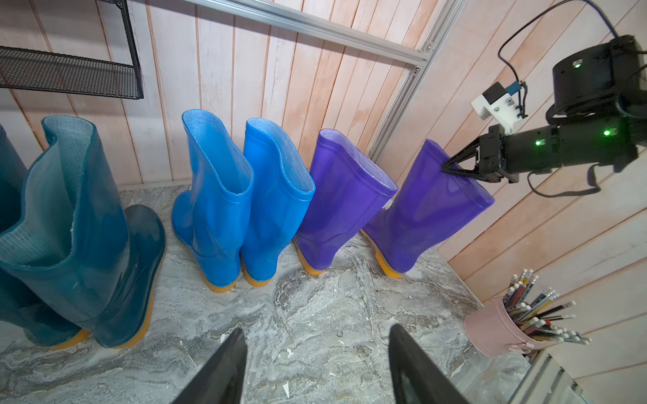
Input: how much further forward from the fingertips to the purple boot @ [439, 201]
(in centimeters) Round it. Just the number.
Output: 33
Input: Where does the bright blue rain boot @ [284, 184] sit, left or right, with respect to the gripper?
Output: left
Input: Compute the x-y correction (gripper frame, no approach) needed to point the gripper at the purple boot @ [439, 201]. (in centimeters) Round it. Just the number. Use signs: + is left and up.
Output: -23, -10
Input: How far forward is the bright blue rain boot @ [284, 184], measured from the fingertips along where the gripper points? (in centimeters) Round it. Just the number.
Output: 21
